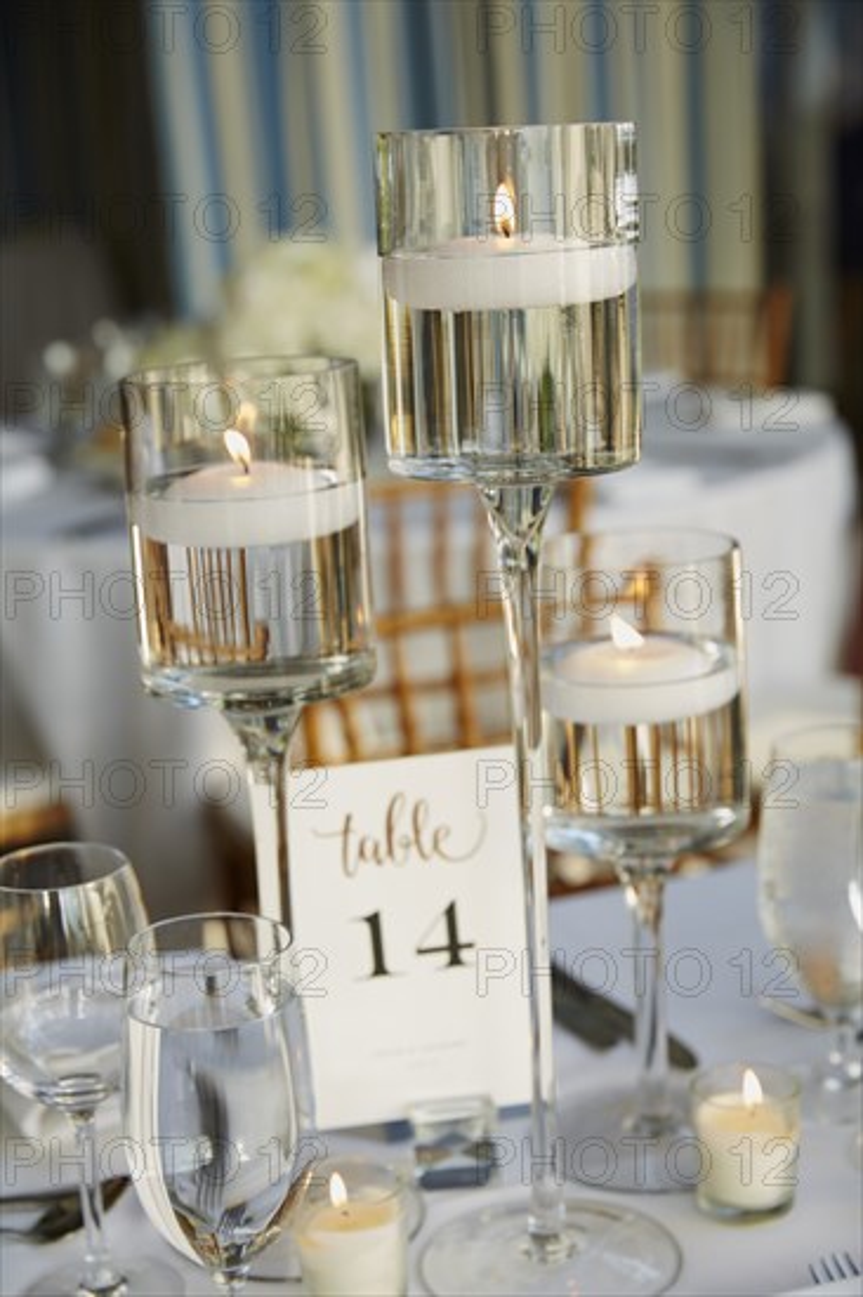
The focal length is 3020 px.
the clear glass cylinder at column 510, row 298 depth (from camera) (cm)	124
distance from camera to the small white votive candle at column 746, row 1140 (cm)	134
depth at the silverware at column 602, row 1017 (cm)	154
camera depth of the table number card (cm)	142
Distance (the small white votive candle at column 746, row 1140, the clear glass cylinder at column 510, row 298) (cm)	39
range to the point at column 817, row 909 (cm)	142
